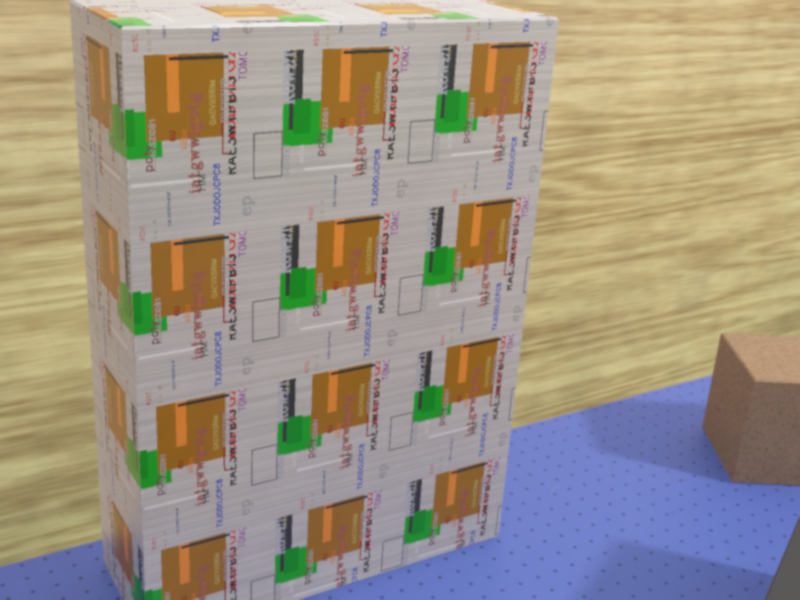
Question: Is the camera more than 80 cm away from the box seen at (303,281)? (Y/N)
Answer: N

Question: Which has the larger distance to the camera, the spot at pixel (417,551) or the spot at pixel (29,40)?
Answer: The spot at pixel (29,40), it's more distant.

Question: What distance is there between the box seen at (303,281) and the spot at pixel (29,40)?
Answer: 38.8 cm or so.

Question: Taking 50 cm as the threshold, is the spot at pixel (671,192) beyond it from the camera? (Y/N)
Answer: Y

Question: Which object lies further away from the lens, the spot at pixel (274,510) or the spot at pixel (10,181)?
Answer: My answer is the spot at pixel (10,181).

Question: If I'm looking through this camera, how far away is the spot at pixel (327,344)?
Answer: It's 37.9 cm away.

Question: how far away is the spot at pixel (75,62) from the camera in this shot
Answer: The camera is 35.1 cm from the spot at pixel (75,62).

